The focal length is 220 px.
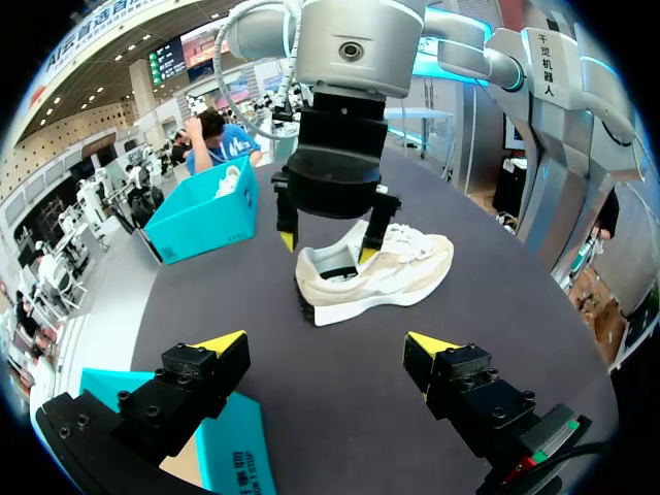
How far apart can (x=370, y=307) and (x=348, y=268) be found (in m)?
0.076

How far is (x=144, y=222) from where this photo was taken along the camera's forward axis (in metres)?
1.121

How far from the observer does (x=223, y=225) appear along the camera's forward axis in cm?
50.8

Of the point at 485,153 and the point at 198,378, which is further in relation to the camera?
the point at 485,153

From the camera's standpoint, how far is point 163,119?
439.9cm

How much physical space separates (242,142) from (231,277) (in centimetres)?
122.3

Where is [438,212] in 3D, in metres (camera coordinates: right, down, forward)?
(0.294, -0.105, 0.520)

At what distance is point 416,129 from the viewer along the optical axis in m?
3.200

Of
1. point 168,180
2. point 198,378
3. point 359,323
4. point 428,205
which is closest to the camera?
point 198,378

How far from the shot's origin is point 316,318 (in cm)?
33.1

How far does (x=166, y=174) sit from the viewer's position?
4.618 metres

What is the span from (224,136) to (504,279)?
1522mm

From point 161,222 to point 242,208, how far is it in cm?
23.3

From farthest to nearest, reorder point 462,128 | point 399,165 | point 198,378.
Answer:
1. point 462,128
2. point 399,165
3. point 198,378

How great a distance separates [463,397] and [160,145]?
807.2 centimetres

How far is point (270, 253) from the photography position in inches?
19.56

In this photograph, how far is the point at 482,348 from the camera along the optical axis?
0.255 m

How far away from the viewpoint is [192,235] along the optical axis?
49.8cm

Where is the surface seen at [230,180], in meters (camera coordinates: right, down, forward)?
(-0.315, -0.233, 0.632)

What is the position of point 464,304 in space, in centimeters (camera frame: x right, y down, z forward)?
(23.9, 9.1, 31.9)

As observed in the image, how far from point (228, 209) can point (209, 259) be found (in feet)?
0.467

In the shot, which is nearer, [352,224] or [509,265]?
[509,265]

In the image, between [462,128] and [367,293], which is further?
[462,128]
